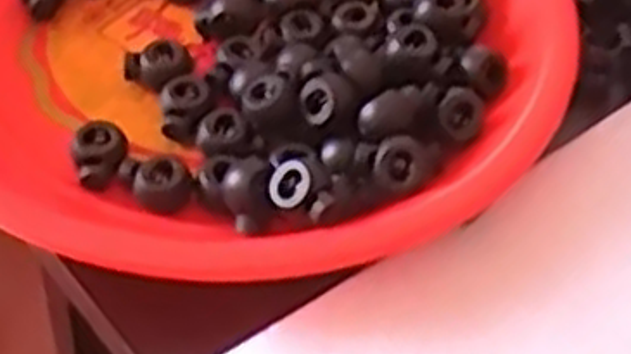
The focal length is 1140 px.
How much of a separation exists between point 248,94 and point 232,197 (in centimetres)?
3.9

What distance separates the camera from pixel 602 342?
1.058ft

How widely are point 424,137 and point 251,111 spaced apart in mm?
54

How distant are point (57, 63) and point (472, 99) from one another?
0.463ft

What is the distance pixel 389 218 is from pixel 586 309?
61mm

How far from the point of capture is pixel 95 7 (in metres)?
0.409

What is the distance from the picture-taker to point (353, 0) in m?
0.402

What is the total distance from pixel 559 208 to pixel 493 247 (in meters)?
0.027

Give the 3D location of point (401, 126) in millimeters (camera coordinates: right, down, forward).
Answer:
(26, -15, 344)

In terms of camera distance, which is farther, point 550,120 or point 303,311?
point 550,120

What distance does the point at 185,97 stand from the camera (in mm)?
368

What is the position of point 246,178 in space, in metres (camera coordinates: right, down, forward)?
(-0.020, 0.000, 0.337)

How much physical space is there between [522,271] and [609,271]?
2.5 cm

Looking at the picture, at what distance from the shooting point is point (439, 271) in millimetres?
332

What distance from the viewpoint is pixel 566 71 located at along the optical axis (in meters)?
0.373

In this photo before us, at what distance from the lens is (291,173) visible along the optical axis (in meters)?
0.328

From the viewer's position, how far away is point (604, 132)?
1.232 feet

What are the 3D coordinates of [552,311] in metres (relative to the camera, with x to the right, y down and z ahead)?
(0.066, 0.038, 0.327)

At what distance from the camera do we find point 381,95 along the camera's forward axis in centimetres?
34.8
